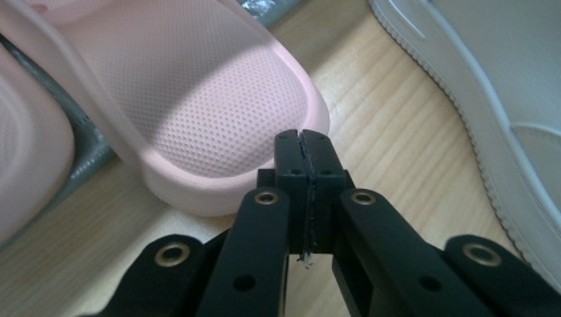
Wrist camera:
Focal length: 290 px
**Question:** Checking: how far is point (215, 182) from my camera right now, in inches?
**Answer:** about 4.0 inches

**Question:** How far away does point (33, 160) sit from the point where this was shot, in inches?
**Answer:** about 4.6 inches

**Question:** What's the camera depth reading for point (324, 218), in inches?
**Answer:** about 3.2 inches

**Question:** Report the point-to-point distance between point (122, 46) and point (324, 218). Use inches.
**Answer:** about 5.0 inches

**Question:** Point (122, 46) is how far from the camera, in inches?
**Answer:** about 5.5 inches

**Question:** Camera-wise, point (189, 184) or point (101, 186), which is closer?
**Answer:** point (189, 184)

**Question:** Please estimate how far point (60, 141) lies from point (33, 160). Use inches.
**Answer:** about 0.5 inches

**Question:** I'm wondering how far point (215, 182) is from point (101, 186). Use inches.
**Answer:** about 3.1 inches

